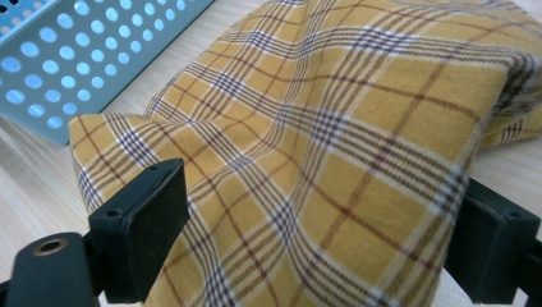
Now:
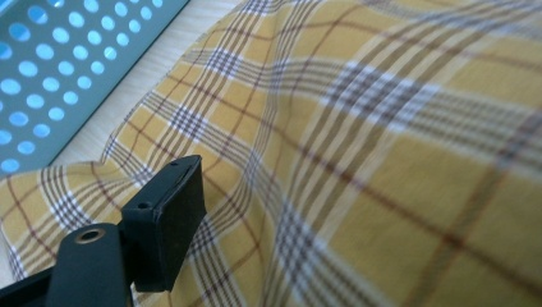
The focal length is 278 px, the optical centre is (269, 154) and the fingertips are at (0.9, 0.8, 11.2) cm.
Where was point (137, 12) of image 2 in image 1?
[173, 3]
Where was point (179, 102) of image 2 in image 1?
[220, 70]
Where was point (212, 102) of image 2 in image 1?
[249, 70]
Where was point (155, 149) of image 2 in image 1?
[199, 104]
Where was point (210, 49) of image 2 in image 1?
[247, 31]
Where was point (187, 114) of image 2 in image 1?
[227, 78]
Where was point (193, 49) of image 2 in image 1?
[230, 32]
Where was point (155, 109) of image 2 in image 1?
[198, 75]
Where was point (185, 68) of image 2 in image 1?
[225, 45]
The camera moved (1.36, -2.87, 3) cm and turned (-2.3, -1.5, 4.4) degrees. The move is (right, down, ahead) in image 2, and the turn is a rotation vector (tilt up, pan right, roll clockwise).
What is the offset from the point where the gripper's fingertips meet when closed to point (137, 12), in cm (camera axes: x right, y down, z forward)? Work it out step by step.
In image 1: (173, 3)
Lens distortion: small
Corrected for the turn = (173, 3) rotated by (2.3, 1.5, -4.4) degrees = (167, -3)
Parallax in x = 167 - 137 = 30 px
Pixels from centre = 167 - 269 = -102 px
Depth = (focal length * move right - pixels from centre * move ahead) / parallax = (278 * 1.36 - (-102) * 3) / 30 = (378.08 - (-306)) / 30 = 684.08 / 30 = 22.8 cm
Right of the camera: about -11.0 cm
Down from the camera: about -11.8 cm
Offset = (right, down, depth) - fingertips = (-11.0, -11.8, 22.8) - (0.9, 0.8, 11.2) = (-11.9, -12.6, 11.6) cm
Between the fingers? no
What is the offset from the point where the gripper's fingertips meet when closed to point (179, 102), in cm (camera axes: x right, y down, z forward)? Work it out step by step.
In image 1: (220, 70)
Lens distortion: small
Corrected for the turn = (220, 70) rotated by (2.3, 1.5, -4.4) degrees = (220, 62)
Parallax in x = 220 - 179 = 41 px
Pixels from centre = 220 - 269 = -49 px
Depth = (focal length * move right - pixels from centre * move ahead) / parallax = (278 * 1.36 - (-49) * 3) / 41 = (378.08 - (-147)) / 41 = 525.08 / 41 = 12.8 cm
Right of the camera = (x - centre x) * depth / focal length = (179 - 269) * 12.8 / 278 = -4.1 cm
Down from the camera = (y - centre y) * depth / focal length = (102 - 154) * 12.8 / 278 = -2.4 cm
Offset = (right, down, depth) - fingertips = (-4.1, -2.4, 12.8) - (0.9, 0.8, 11.2) = (-5.0, -3.2, 1.6) cm
Between the fingers? no
